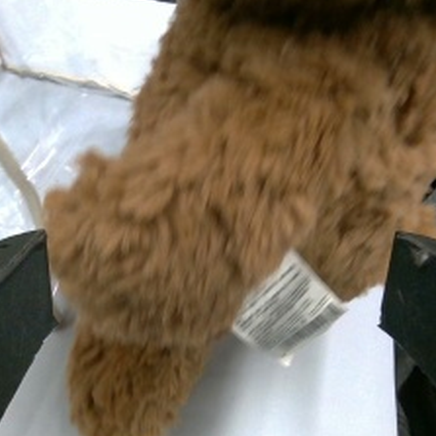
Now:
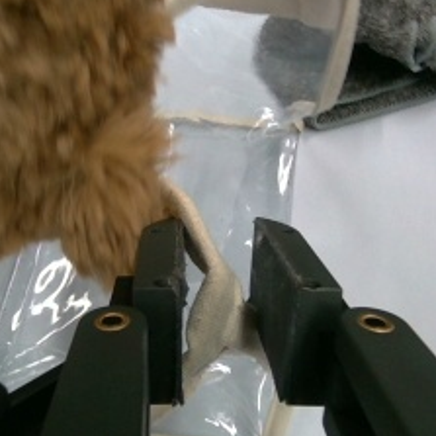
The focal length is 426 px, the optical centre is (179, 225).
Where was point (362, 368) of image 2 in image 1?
on the gripper
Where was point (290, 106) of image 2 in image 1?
hidden
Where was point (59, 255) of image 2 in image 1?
out of view
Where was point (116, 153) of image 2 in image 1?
out of view
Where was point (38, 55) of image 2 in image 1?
out of view
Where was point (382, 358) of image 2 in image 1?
on the gripper
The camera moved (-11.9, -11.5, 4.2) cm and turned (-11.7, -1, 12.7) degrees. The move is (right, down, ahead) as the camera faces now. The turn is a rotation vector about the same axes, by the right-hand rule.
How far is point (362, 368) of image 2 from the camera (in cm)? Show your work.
Match in image 1: it moves with the camera, so can't triangulate
Depth ≈ 6.2 cm
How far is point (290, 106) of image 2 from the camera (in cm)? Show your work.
Match in image 1: hidden, so can't triangulate
Depth ≈ 34.8 cm
